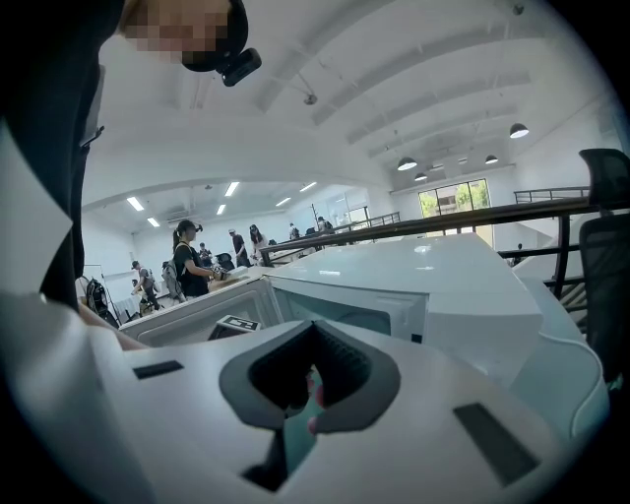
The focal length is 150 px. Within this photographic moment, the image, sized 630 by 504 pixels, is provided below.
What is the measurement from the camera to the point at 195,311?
24.3cm

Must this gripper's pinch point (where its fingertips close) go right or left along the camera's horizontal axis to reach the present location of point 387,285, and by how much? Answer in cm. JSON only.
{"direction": "right", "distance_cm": 9.3}

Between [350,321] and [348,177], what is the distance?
4329 mm

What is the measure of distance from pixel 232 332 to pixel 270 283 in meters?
0.171

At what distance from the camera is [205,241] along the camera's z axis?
170.24 inches

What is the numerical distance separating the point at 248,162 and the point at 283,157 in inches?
30.11

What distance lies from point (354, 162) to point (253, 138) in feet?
10.514

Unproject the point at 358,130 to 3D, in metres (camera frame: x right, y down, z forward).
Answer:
(1.280, -3.464, 3.603)

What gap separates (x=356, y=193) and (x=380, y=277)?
513.7cm

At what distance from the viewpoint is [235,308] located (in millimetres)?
299

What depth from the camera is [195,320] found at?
0.241m

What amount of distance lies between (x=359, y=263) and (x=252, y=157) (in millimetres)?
2839

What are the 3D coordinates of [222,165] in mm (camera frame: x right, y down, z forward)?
(-1443, -1298, 1944)

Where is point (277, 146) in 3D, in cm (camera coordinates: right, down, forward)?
(-75.9, -204.9, 259.3)

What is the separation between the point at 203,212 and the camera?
170.41 inches

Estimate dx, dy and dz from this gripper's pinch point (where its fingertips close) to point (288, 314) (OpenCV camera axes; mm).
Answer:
(-63, 125, 272)

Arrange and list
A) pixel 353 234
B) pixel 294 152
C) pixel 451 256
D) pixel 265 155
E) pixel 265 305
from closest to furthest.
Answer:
pixel 451 256 < pixel 265 305 < pixel 353 234 < pixel 265 155 < pixel 294 152

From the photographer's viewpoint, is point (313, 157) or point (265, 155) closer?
point (265, 155)

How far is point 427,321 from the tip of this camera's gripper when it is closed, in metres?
0.106

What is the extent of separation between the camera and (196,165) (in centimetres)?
167.4

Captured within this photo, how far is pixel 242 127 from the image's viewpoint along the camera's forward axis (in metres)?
2.111

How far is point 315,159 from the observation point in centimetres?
324.0

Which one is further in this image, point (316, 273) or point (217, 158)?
point (217, 158)

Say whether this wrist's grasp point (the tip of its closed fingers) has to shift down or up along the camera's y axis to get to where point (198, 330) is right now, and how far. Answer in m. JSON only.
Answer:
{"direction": "down", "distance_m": 0.119}

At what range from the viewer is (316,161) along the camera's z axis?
3.262 m

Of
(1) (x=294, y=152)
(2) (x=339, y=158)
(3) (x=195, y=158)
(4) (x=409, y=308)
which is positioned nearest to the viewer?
(4) (x=409, y=308)
